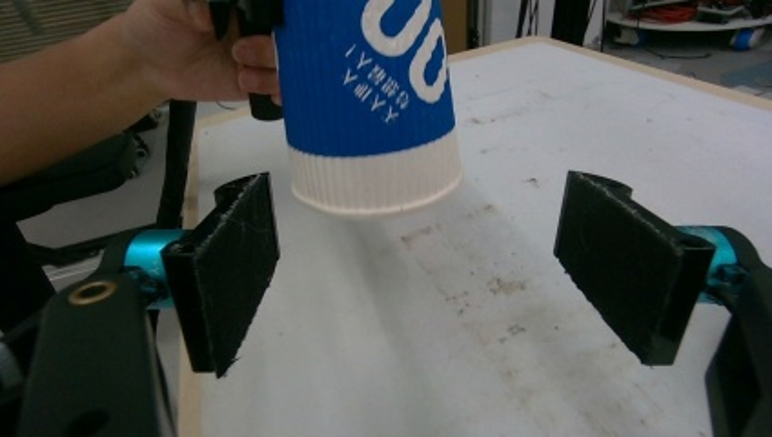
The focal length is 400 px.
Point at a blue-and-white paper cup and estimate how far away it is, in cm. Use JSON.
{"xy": [363, 59], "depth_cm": 12.8}
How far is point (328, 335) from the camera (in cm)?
22.0
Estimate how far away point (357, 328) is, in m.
0.222
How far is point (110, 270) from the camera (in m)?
0.080
